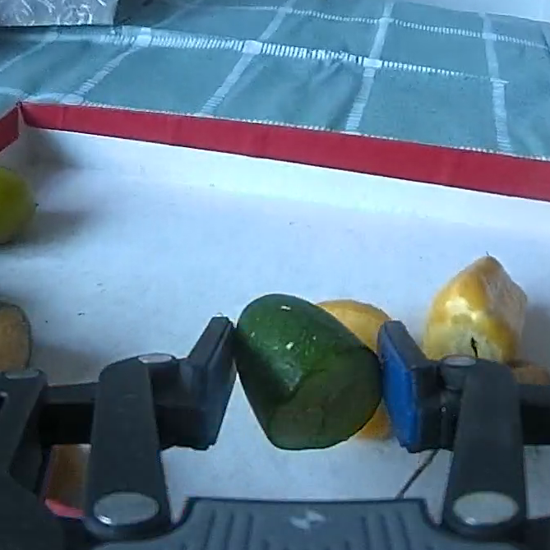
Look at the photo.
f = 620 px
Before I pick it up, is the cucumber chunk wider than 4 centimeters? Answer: no
